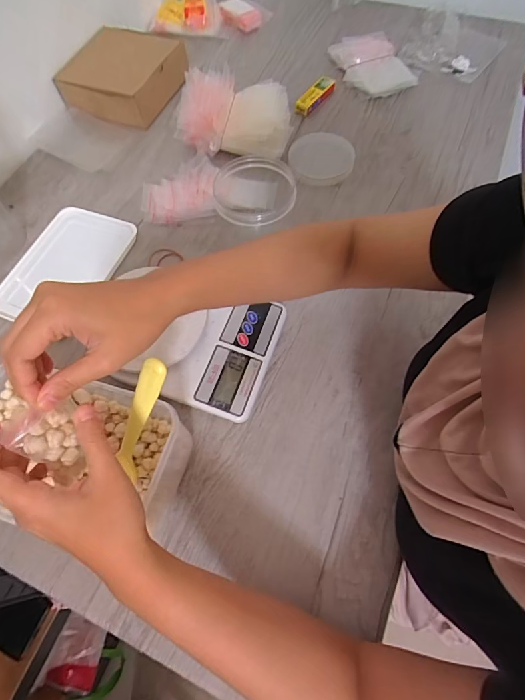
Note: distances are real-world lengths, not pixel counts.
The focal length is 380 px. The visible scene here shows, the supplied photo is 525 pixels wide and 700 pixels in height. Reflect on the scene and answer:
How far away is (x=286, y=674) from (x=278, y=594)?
95 millimetres

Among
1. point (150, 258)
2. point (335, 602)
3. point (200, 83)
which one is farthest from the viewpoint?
point (200, 83)

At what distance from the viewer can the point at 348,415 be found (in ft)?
1.377

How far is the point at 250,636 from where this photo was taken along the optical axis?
0.260 metres

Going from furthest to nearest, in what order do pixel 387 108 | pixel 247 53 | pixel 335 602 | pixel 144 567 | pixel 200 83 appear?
pixel 247 53, pixel 387 108, pixel 200 83, pixel 335 602, pixel 144 567

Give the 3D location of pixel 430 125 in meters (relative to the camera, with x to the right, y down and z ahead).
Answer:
(0.281, -0.378, 0.644)

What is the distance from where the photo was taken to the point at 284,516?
37.9 centimetres

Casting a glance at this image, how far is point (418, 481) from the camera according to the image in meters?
0.290

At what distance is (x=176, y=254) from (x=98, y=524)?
37.5 centimetres

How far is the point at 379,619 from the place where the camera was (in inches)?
13.20

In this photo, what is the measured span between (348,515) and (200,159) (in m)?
0.505

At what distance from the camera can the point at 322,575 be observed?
0.356m

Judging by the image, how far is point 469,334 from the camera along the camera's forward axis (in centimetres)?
27.6

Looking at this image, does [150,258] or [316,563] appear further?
[150,258]

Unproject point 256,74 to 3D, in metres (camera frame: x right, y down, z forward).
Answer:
(-0.013, -0.558, 0.776)

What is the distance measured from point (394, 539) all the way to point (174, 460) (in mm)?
224

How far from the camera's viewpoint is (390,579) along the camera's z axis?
349 mm

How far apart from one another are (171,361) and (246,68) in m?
0.699

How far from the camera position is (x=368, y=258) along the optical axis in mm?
358

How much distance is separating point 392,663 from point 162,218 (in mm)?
547

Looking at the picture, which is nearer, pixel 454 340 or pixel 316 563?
pixel 454 340

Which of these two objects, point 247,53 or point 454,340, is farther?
point 247,53

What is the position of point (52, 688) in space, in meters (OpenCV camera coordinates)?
(-0.461, 0.744, 0.843)
